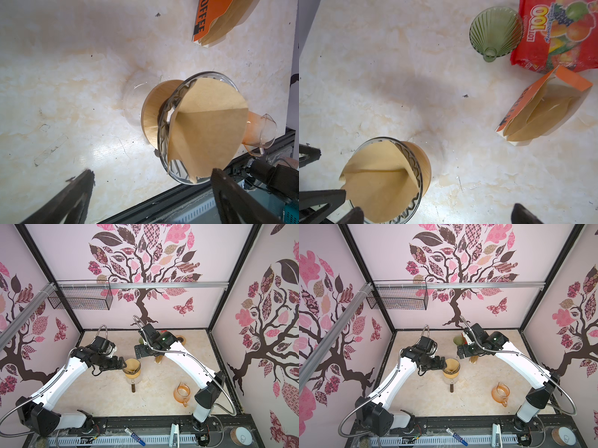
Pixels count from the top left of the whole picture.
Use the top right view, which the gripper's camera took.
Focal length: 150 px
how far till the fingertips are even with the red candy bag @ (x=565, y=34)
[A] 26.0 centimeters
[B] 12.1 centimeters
[A]
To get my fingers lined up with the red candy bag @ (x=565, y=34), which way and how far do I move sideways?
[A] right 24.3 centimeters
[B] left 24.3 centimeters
[A]
